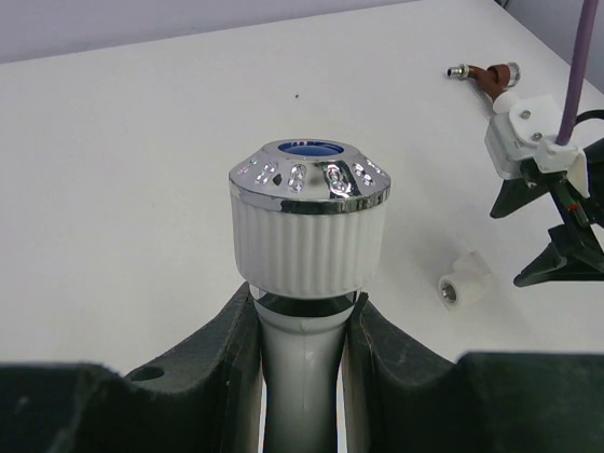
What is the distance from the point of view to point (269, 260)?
0.093 meters

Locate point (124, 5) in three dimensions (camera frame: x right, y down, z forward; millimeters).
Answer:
(-238, -296, 580)

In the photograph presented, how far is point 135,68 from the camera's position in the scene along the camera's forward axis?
23.14 inches

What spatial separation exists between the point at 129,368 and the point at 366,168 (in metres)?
0.348

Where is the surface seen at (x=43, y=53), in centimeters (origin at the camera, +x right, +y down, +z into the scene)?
(-34.7, -23.3, 58.0)

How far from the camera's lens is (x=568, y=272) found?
1.132 feet

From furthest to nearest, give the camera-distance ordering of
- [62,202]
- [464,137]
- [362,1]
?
[362,1]
[464,137]
[62,202]

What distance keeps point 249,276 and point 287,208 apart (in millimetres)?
22

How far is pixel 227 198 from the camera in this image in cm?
48.6

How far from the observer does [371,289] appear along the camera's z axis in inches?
17.51

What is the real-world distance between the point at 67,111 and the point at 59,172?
0.098 meters

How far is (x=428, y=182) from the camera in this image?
54.3cm

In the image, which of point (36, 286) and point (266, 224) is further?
point (36, 286)

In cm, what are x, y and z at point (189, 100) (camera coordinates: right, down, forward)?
(-14.9, -16.6, 56.7)

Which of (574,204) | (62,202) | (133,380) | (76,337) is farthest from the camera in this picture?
(62,202)

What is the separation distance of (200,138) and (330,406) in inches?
18.45

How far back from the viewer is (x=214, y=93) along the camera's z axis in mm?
582

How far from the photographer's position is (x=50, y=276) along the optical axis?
0.406 meters

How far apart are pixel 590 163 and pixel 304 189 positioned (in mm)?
308

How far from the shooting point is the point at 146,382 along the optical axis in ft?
0.212

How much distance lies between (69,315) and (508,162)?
1.271 ft

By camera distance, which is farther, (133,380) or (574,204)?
(574,204)

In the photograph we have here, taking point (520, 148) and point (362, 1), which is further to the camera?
point (362, 1)
